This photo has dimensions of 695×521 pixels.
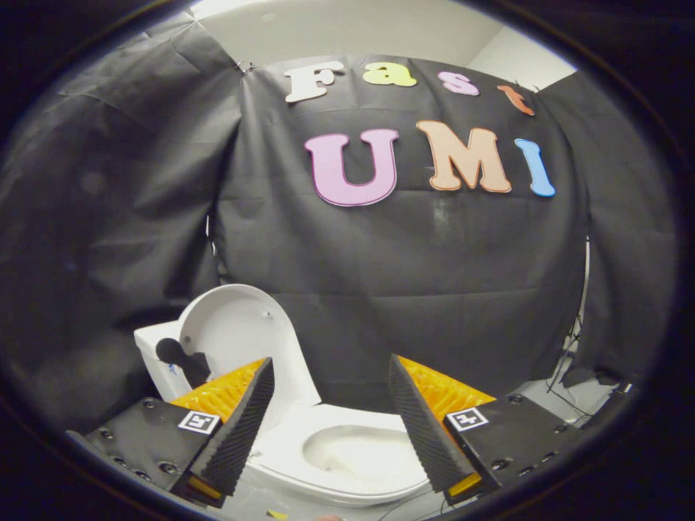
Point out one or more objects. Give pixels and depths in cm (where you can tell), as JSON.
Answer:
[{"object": "pale floor", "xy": [552, 401]}, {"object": "white toilet", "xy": [344, 456]}, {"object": "white tank", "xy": [153, 362], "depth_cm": 26.8}]

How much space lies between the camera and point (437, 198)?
696mm

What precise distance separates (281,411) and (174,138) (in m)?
0.962

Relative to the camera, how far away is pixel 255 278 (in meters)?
0.763

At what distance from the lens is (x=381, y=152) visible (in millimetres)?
696

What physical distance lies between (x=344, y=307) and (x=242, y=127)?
0.897 m

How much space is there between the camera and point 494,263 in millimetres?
687

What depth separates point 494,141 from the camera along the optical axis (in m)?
0.652

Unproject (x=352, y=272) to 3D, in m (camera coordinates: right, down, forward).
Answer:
(0.015, 0.042, 0.734)

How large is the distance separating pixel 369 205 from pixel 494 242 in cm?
44.3

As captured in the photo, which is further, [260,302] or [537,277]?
[537,277]

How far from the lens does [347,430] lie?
15.50 inches

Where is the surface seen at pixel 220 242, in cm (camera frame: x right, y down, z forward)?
(-44.9, -7.7, 75.6)

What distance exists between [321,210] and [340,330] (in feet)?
1.468

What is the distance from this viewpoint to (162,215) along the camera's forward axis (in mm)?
511

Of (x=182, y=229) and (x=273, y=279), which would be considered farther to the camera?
(x=273, y=279)

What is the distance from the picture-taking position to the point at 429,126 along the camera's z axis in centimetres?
66.4

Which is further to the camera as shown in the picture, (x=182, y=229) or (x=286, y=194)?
(x=286, y=194)
